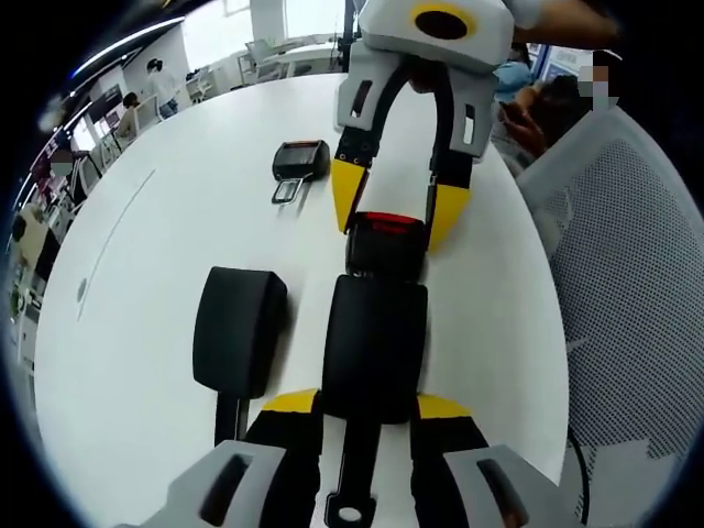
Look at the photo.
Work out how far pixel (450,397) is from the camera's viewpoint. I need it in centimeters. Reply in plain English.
The depth of pixel (450,397) is 12.9 cm.
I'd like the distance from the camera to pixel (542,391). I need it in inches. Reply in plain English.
The depth of pixel (542,391) is 4.9 in.
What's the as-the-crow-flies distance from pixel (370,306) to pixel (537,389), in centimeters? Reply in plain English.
The distance separating pixel (370,306) and pixel (537,389) is roughly 14.9 cm.
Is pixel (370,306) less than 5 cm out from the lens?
no
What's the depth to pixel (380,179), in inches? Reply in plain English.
The range from the camera to pixel (380,179) is 8.5 in.
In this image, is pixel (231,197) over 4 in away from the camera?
yes
